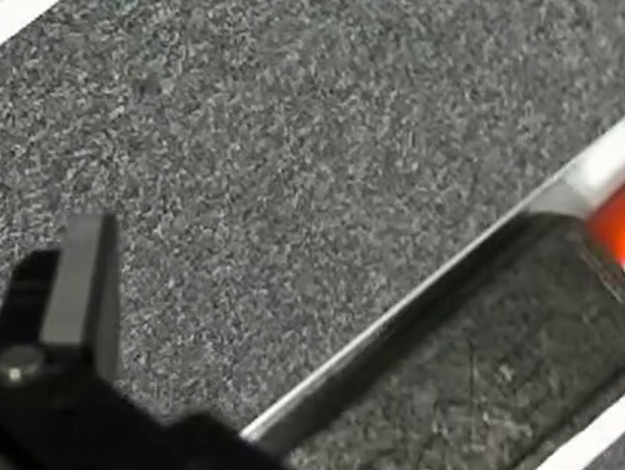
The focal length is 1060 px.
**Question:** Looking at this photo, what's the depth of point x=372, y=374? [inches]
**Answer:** 12.3

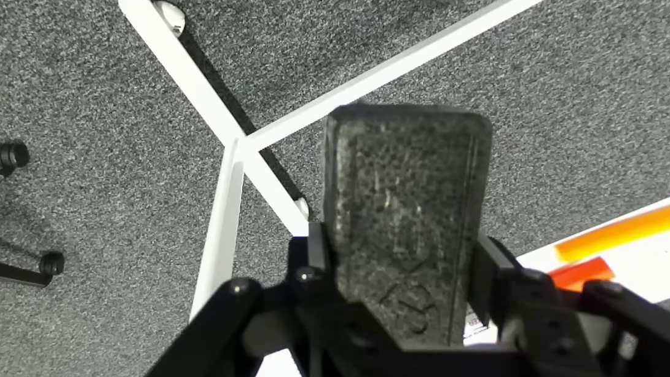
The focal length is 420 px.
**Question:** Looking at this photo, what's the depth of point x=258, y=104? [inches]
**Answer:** 41.5

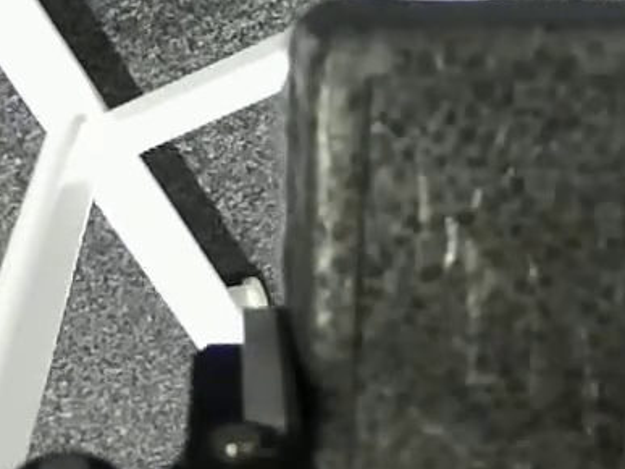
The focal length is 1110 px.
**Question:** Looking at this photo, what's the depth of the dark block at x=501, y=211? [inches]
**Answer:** 5.7

